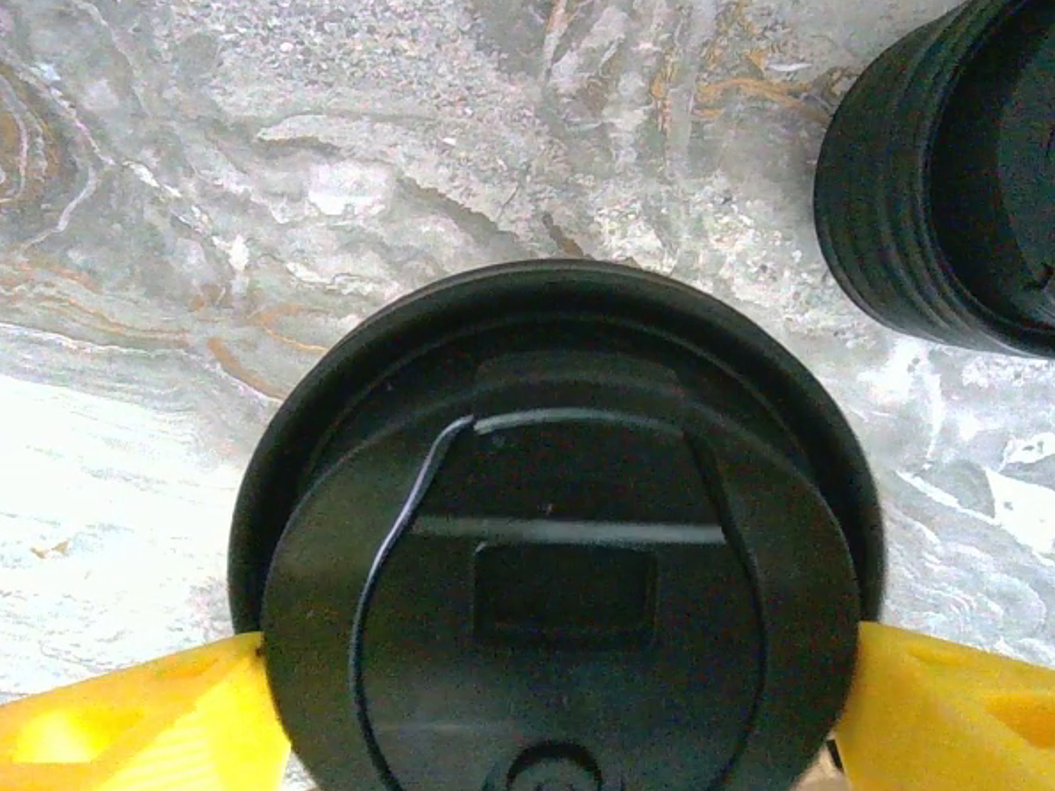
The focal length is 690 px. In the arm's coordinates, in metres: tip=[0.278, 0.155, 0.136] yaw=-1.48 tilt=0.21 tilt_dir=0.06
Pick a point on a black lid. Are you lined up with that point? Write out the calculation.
Black lid: at (552, 559)
Where the gripper would land: (561, 662)
Error right in the picture ~ -0.001 m
Error up in the picture ~ 0.020 m
Picture right, in the arm's axes = (cos(yaw), sin(yaw)) = (cos(-1.48), sin(-1.48)) = (0.091, -0.996)
Picture up, in the arm's axes = (-sin(yaw), cos(yaw)) = (0.996, 0.091)
Move = error right * picture right + error up * picture up = -0.001 * (0.091, -0.996) + 0.020 * (0.996, 0.091) = (0.020, 0.003) m
Target = tip + move = (0.278, 0.155) + (0.020, 0.003) = (0.298, 0.158) m
Length of the move = sqrt(0.020**2 + 0.003**2) = 0.02022 m
Lined up (within 0.02 m)? 0.02022 >= 0.02, so no
